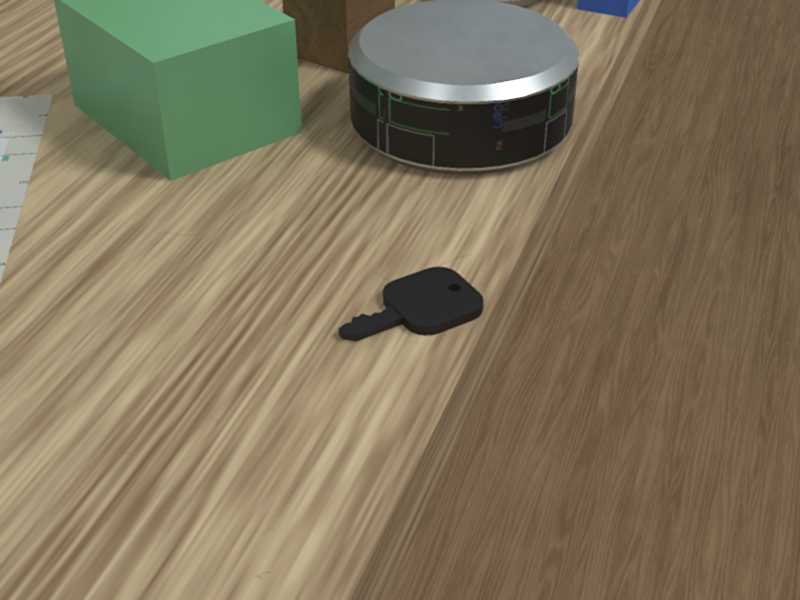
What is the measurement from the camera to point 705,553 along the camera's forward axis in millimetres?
1399

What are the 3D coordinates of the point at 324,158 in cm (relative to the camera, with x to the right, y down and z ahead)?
(-2.8, -5.2, 40.7)

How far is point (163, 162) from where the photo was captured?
1.290 ft

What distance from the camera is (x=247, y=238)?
1.198 ft

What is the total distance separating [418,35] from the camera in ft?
1.345

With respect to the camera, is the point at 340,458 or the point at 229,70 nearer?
the point at 340,458

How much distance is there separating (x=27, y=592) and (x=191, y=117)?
0.621 ft

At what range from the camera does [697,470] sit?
151.5cm

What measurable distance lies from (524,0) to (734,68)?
7.118 ft

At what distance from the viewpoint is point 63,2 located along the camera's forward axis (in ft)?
1.342

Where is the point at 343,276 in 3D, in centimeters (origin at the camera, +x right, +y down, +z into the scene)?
(-1.8, -0.7, 34.8)

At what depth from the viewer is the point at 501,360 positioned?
5.586 ft

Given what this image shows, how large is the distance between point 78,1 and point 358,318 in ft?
0.586

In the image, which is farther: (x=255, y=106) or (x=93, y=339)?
(x=255, y=106)

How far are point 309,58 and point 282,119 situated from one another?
0.068 metres

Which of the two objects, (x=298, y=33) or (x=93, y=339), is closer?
(x=93, y=339)

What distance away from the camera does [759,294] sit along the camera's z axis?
1.837 meters
